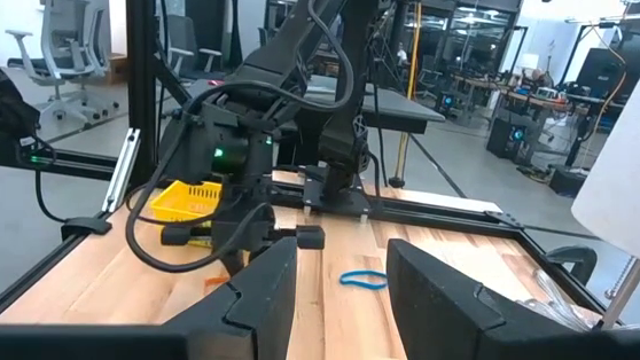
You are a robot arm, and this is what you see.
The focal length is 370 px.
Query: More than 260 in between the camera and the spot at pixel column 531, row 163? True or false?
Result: False
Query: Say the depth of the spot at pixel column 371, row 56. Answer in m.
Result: Approximately 0.579 m
